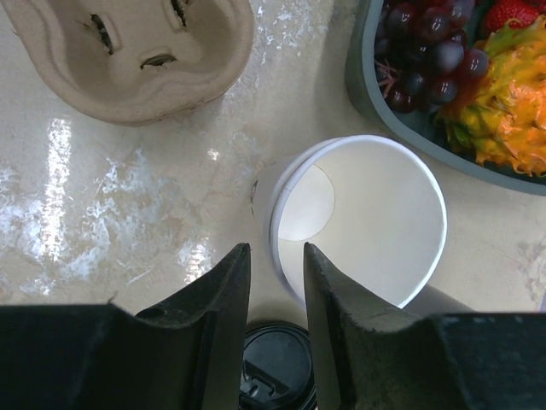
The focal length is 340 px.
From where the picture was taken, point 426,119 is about 285 millimetres away.
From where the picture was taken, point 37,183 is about 224 millimetres away.
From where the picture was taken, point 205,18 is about 182 millimetres away.
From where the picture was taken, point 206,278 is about 101 millimetres away.
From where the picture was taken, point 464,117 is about 233 millimetres away.
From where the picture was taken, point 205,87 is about 171 millimetres away.
